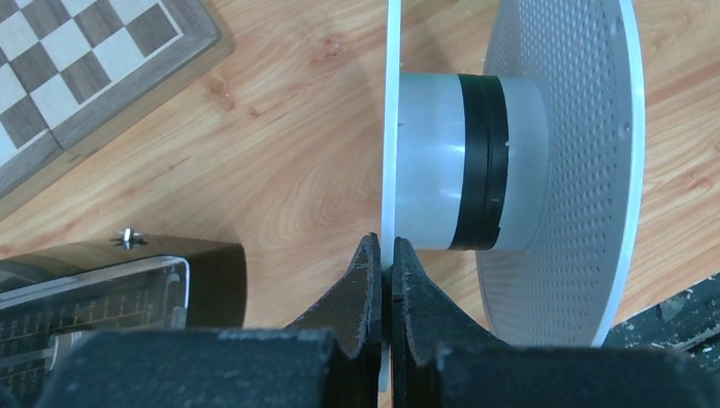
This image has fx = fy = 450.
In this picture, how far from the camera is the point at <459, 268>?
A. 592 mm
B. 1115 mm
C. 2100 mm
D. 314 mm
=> D
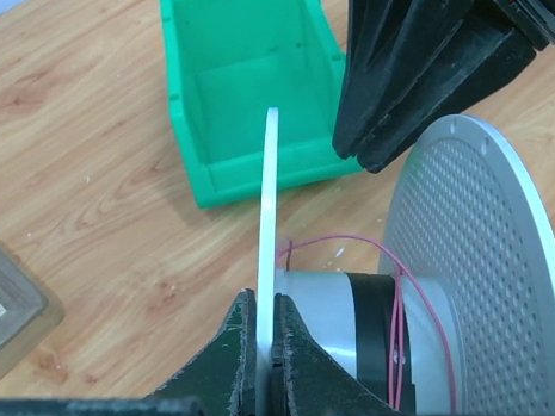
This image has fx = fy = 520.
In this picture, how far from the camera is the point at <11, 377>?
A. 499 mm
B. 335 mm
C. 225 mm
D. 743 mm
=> B
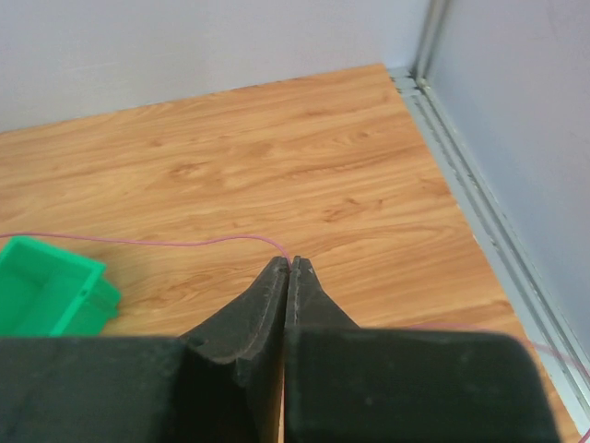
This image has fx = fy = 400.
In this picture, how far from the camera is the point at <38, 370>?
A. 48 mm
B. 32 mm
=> B
